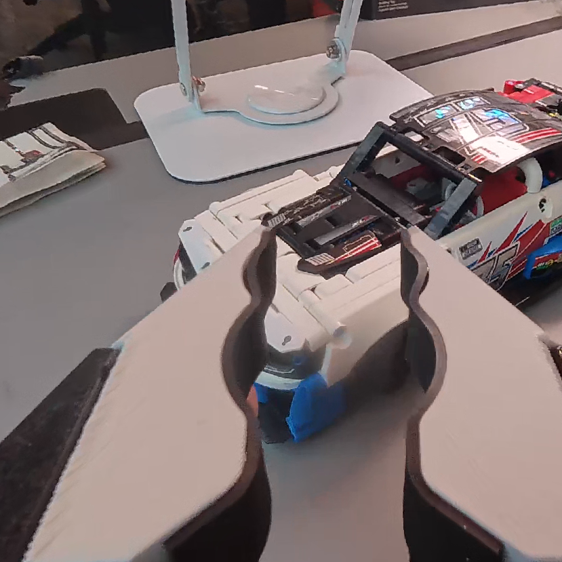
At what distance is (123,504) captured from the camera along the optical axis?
0.071 metres

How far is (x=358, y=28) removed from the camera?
23.20 inches

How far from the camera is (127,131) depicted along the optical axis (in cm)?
45.2

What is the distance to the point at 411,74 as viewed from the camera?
1.625 ft

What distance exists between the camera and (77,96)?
1.671 ft

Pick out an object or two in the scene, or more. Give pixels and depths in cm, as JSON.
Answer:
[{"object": "white book stand", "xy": [282, 108], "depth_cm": 43.7}, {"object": "brick-built race car", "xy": [508, 227], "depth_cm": 24.3}, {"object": "folded printed sheet", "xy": [7, 171], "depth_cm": 39.9}]
